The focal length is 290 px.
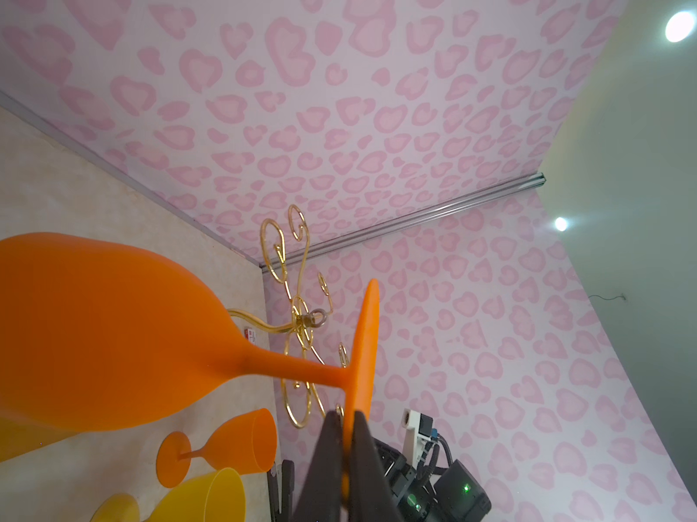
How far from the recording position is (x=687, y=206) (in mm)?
1581

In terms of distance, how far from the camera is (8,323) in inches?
4.17

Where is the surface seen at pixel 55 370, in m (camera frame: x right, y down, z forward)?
(-0.109, 0.038, 0.107)

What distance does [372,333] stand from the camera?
139mm

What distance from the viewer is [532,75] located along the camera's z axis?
1.981 feet

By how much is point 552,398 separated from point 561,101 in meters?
0.690

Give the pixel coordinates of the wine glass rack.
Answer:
[302, 317]

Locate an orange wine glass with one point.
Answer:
(70, 329)

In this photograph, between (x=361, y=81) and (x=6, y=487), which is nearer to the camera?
(x=6, y=487)

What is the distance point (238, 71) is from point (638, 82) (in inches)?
89.57

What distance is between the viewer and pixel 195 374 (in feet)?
0.391

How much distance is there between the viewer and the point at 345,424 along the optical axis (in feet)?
0.278

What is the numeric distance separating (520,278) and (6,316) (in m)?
0.991

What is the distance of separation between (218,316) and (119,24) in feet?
1.475

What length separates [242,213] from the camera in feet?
2.491

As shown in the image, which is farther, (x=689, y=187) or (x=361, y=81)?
(x=689, y=187)

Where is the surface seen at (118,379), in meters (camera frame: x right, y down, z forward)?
(-0.088, 0.042, 0.110)

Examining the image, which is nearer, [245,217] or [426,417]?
[426,417]

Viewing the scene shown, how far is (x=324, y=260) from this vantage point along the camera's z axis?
102.2 centimetres
